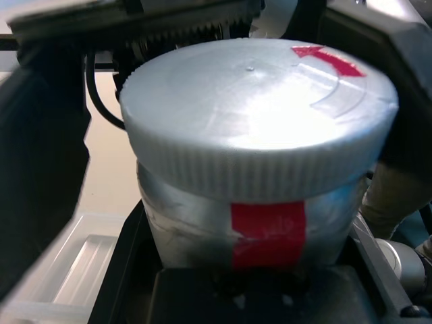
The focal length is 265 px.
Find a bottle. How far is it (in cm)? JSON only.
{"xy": [252, 223], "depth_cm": 5.8}
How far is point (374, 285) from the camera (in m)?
0.07
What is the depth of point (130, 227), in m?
0.09
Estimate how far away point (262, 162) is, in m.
0.05
